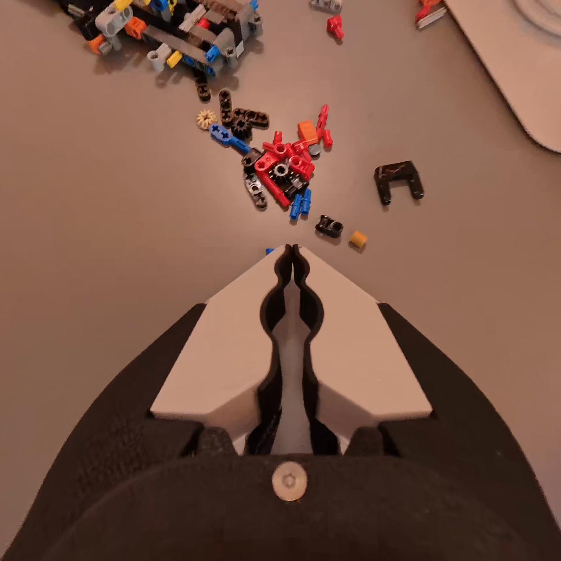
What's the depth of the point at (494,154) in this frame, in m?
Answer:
From where the picture was taken, the point at (494,154) is about 0.184 metres away.
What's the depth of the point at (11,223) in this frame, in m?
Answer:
From where the picture was taken, the point at (11,223) is about 0.178 metres away.
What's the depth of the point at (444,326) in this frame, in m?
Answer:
From where the picture was taken, the point at (444,326) is about 0.164 metres away.
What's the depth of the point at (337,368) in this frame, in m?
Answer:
From where the picture was taken, the point at (337,368) is about 0.073 metres away.
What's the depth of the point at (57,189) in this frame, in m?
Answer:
From where the picture was taken, the point at (57,189) is about 0.182 metres away.
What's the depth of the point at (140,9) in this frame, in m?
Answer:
From where the picture was taken, the point at (140,9) is about 0.192 metres away.
